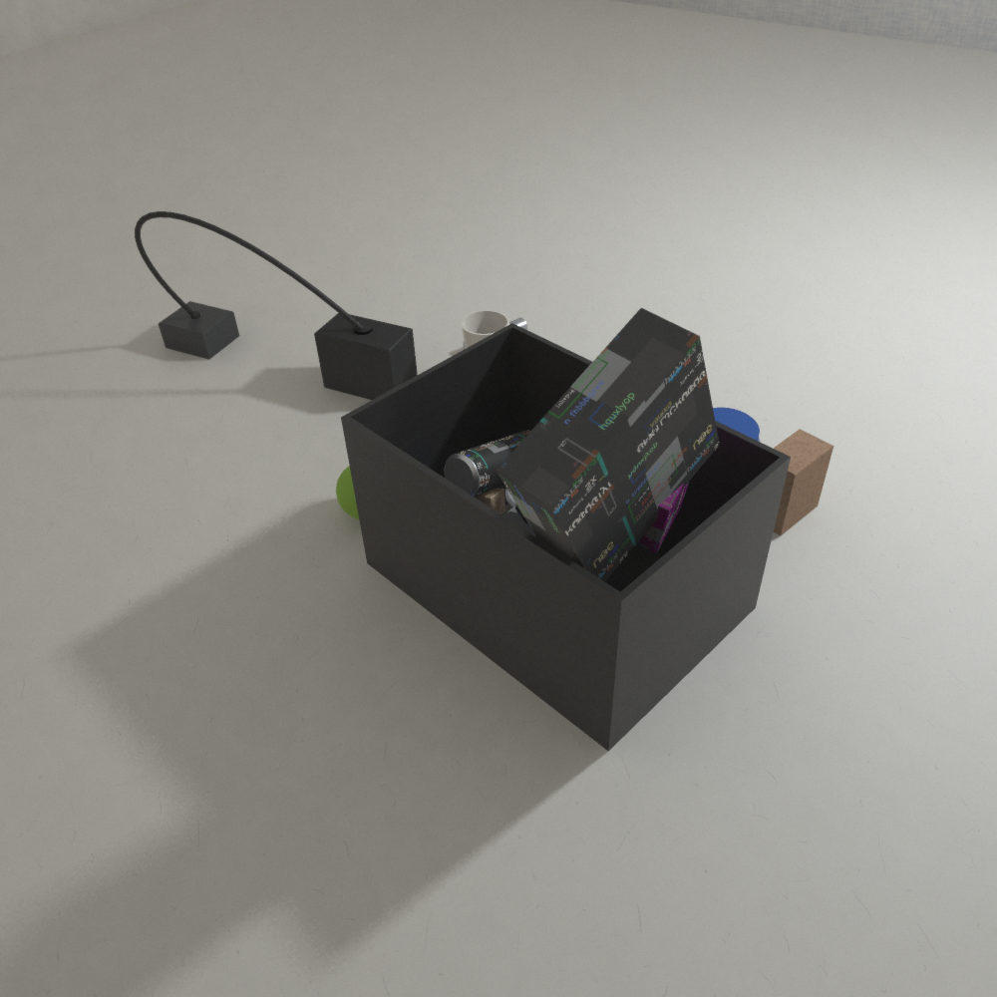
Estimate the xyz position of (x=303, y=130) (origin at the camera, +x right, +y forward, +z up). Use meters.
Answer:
(-0.485, 2.250, 0.916)

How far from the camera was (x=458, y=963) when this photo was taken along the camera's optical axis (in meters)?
0.748

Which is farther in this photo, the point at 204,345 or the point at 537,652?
the point at 204,345

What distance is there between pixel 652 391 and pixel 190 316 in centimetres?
98.4

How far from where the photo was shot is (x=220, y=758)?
902 millimetres

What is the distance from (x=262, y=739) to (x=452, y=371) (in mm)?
450

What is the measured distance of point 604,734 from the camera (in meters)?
0.883

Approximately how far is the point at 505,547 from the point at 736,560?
0.241 meters

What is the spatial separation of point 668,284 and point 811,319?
0.254 metres

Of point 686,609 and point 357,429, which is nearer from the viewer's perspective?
point 686,609

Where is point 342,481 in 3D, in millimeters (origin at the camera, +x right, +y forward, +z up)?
(-194, 1124, 22)

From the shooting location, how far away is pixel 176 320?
1461 mm

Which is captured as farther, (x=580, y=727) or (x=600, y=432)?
(x=580, y=727)

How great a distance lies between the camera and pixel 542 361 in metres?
1.074

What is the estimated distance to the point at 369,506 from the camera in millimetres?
1016

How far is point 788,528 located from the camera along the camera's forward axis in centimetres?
112.0

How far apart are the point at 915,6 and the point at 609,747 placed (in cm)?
262.3

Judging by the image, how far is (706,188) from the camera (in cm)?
190.6

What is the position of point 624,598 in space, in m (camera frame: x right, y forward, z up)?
(0.105, 0.751, -0.083)

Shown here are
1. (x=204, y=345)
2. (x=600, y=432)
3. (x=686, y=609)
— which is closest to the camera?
(x=600, y=432)

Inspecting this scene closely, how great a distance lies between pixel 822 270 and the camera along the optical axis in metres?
1.622

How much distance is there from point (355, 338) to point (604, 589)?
0.695 metres

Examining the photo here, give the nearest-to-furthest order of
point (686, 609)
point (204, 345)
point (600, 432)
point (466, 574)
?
point (600, 432)
point (686, 609)
point (466, 574)
point (204, 345)
